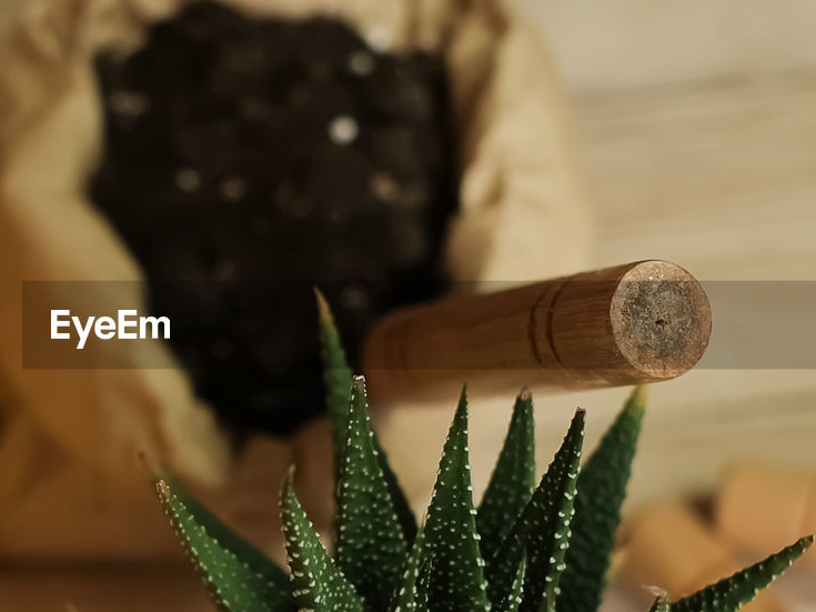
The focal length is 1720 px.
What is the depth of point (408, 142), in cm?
46.8
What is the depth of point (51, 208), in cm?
44.5
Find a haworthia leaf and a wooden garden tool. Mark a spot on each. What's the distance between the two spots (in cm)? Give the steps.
Haworthia leaf: at (453, 567), depth ≈ 32.1 cm
Wooden garden tool: at (545, 334), depth ≈ 29.9 cm
Difference across the image ≈ 4.5 cm
Depth difference = 32.1 − 29.9 = 2.2 cm
Distance = √(difference across the image² + depth difference²) = √(4.5² + 2.2²) = 5.0 cm
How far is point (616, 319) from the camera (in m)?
0.28
